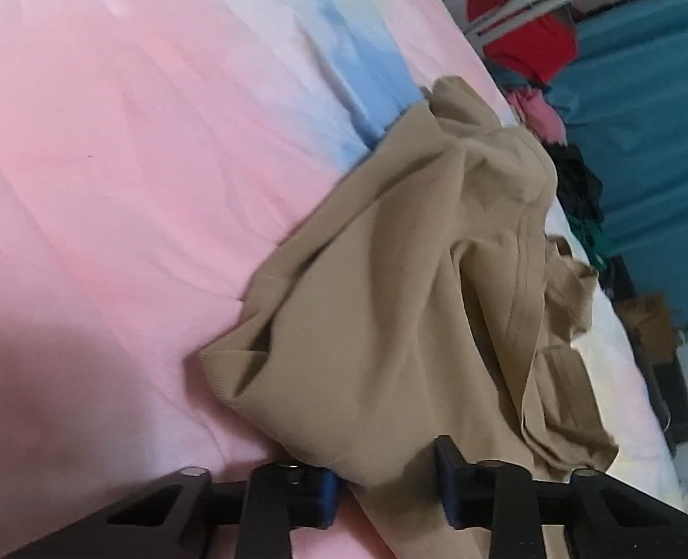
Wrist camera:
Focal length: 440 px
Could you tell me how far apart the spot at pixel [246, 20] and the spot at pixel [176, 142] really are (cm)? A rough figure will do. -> 11 cm
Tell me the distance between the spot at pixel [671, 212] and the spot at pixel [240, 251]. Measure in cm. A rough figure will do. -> 194 cm
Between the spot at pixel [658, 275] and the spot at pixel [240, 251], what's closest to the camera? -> The spot at pixel [240, 251]
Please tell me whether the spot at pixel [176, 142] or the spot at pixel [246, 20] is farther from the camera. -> The spot at pixel [246, 20]
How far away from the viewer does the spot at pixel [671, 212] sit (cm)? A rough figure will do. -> 146 cm
